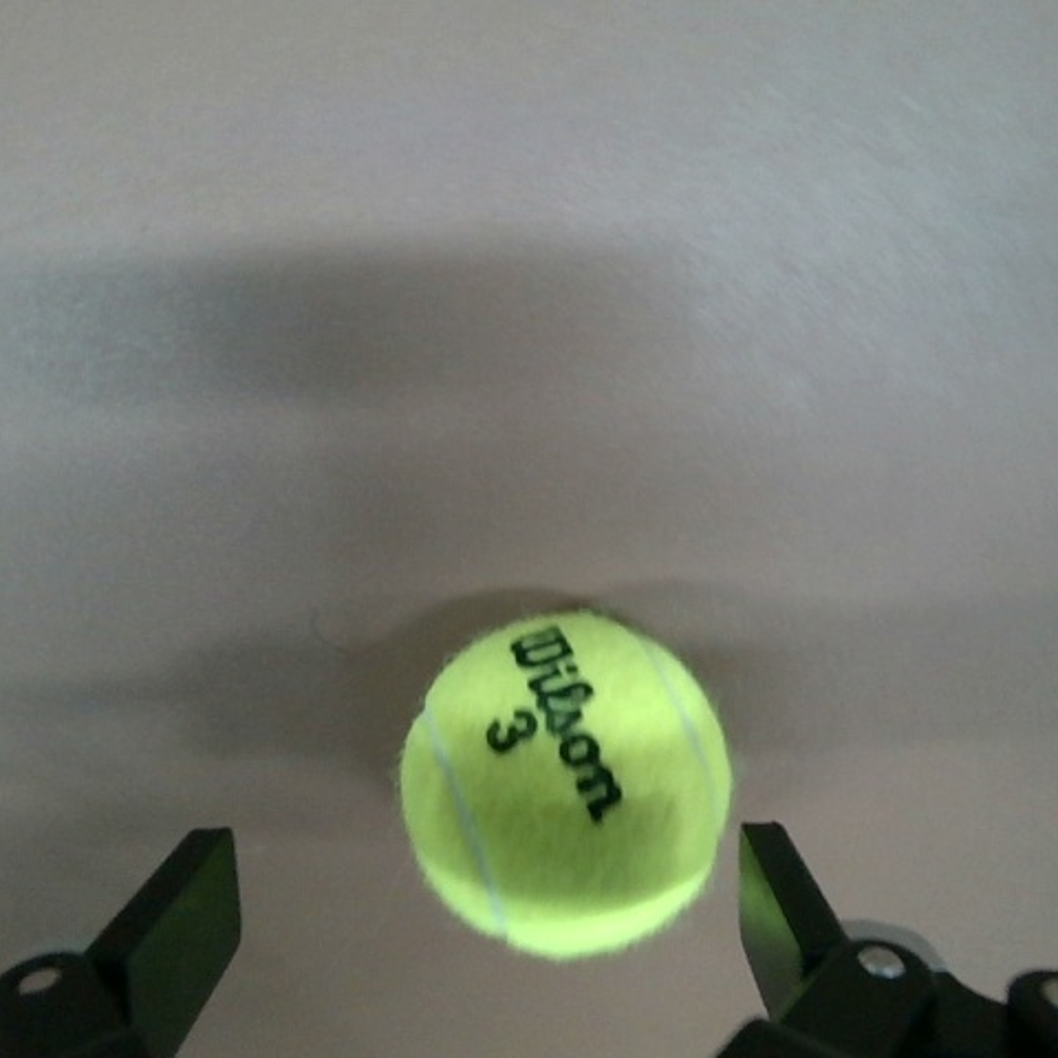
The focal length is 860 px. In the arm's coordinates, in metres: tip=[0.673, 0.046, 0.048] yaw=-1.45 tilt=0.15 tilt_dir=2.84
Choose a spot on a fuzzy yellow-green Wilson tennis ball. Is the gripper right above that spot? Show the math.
Fuzzy yellow-green Wilson tennis ball: at (567, 765)
Going straight down, the gripper lands at: (488, 843)
Gap right in the picture ≈ 0.015 m
Gap up in the picture ≈ 0.019 m
Picture right, in the arm's axes = (cos(yaw), sin(yaw)) = (cos(-1.45), sin(-1.45)) = (0.121, -0.993)
Picture up, in the arm's axes = (-sin(yaw), cos(yaw)) = (0.993, 0.121)
Move = gap right × picture right + gap up × picture up = 0.015 × (0.121, -0.993) + 0.019 × (0.993, 0.121) = (0.021, -0.013) m
Goal = tip + move = (0.673, 0.046) + (0.021, -0.013) = (0.694, 0.033) m
Length of the move = √(0.021² + (-0.013)²) = 0.025 m
Lined up (within 0.02 m)? 0.025 ≥ 0.02, so no
